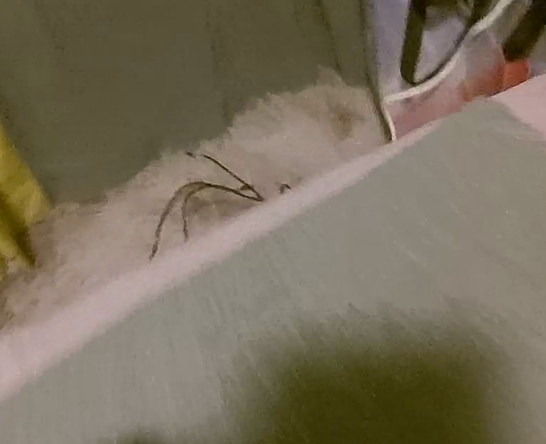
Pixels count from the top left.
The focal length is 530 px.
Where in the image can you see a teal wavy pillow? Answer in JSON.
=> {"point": null}
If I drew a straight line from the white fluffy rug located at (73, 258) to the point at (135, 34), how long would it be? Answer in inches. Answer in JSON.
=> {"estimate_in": 15.5}
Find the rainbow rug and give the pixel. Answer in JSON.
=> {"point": null}
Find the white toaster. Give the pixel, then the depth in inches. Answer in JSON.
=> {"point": null, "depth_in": null}
